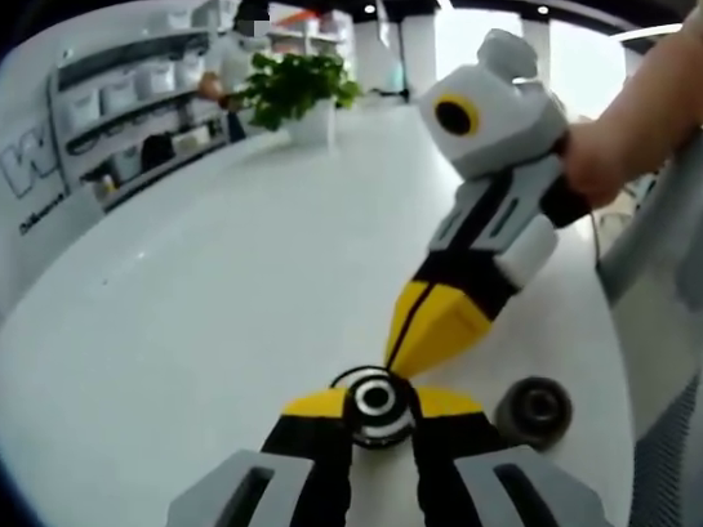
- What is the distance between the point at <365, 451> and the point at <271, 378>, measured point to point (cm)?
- about 7.6 cm
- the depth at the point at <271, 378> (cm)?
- about 16.1 cm
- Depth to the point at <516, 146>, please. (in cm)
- about 11.7 cm
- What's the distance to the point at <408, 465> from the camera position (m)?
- about 0.107 m
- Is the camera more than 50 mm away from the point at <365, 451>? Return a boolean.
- true
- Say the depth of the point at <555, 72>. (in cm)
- about 284.3 cm
